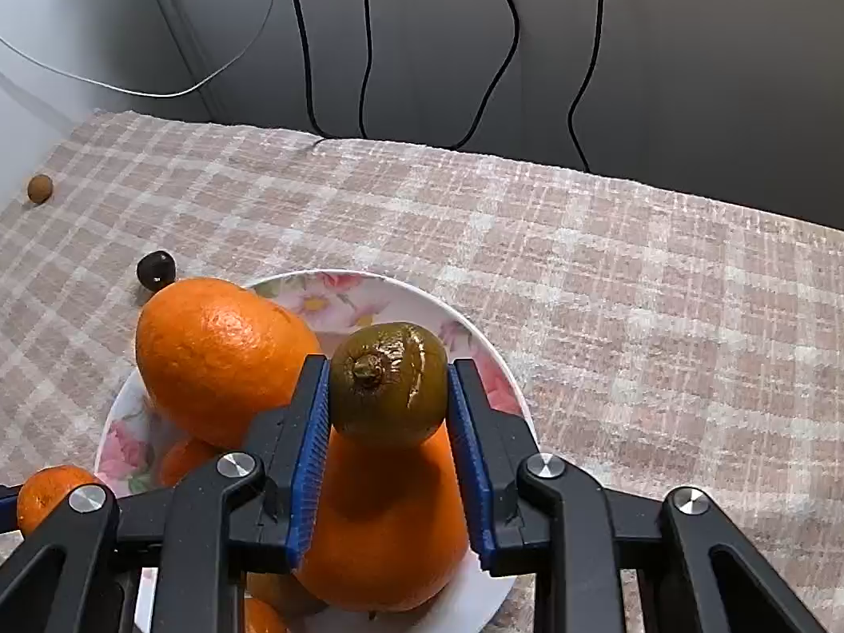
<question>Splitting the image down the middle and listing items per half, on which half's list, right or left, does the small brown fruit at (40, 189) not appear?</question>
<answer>right</answer>
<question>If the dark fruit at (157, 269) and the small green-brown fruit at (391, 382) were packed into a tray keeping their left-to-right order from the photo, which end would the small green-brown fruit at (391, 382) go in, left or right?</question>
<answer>right</answer>
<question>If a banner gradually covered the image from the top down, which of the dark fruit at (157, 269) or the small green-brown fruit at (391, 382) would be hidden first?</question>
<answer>the dark fruit</answer>
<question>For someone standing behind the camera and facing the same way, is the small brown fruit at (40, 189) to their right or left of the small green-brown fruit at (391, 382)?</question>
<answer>left</answer>
